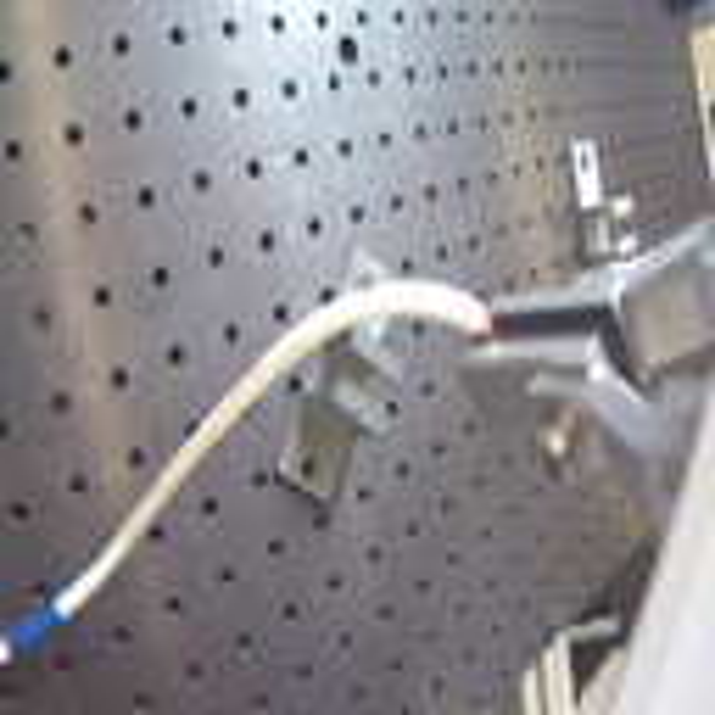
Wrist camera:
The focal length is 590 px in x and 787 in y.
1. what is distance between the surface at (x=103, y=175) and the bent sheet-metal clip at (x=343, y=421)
12.9 centimetres
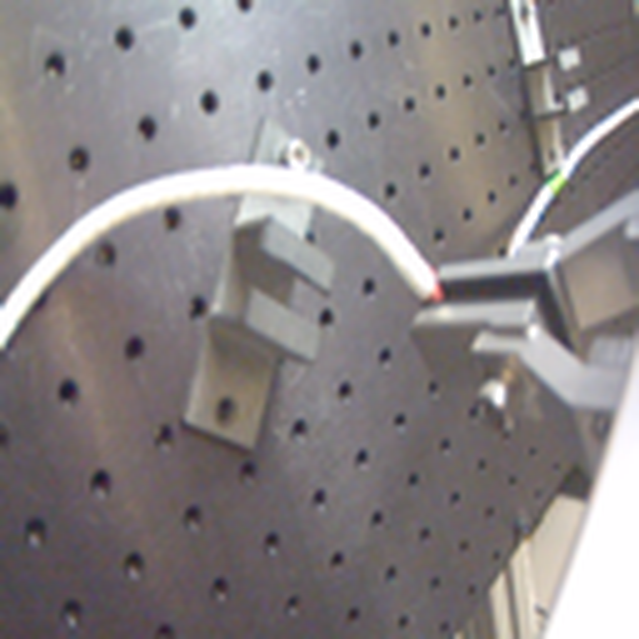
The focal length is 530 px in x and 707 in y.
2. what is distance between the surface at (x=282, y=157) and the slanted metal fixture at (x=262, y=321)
5.5 centimetres
